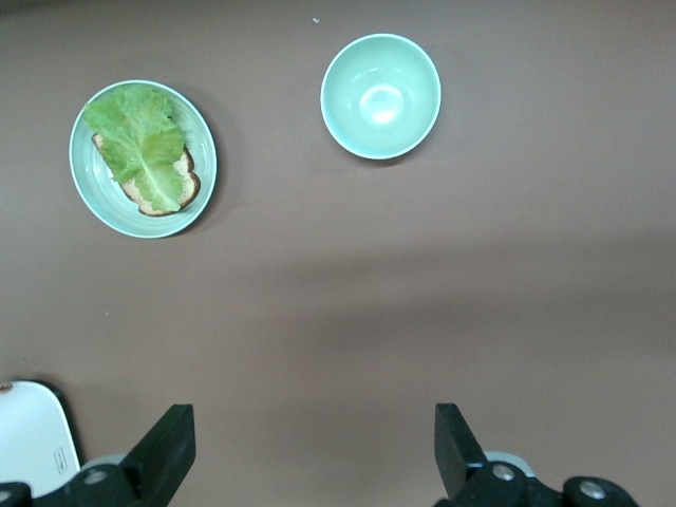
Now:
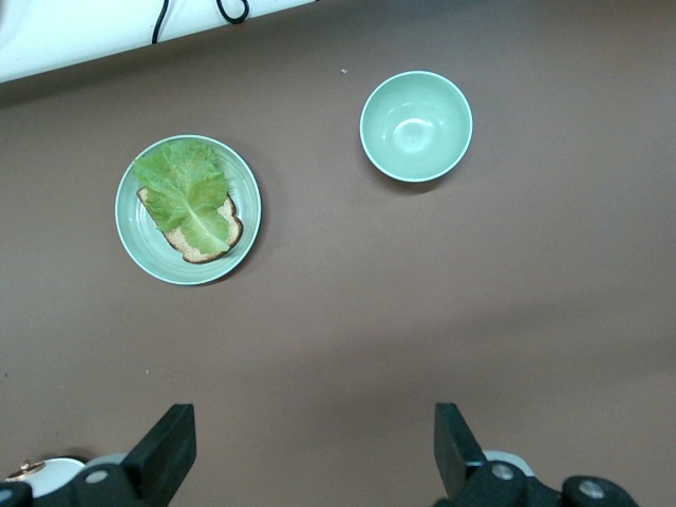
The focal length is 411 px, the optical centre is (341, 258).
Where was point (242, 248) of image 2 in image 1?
[198, 205]
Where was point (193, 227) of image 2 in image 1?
[147, 182]
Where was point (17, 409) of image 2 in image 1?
out of view
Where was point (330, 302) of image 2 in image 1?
[282, 267]
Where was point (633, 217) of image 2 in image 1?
[597, 213]
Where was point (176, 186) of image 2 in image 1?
[130, 136]
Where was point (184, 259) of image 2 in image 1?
[140, 211]
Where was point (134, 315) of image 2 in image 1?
[93, 259]
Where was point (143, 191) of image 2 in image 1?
[97, 137]
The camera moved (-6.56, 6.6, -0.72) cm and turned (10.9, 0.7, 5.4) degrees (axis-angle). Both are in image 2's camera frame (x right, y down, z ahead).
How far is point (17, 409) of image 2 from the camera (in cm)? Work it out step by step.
Same point in image 1: out of view, so can't triangulate
Estimated depth ~ 58.4 cm
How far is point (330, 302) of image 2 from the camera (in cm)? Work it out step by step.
Same point in image 1: (282, 267)
Lens distortion: small
Without the rotation = (282, 267) rotated by (-10.9, -0.7, -5.4) degrees = (280, 352)
Disparity in x = 280 - 330 = -50 px
Pixels from centre = 280 - 341 = -61 px
Depth = (focal length * move right - pixels from centre * move ahead) / disparity = (411 * (-6.56) - (-61) * (-0.72)) / (-50) = (-2696.16 - 43.92) / (-50) = -2740.08 / (-50) = 54.8 cm
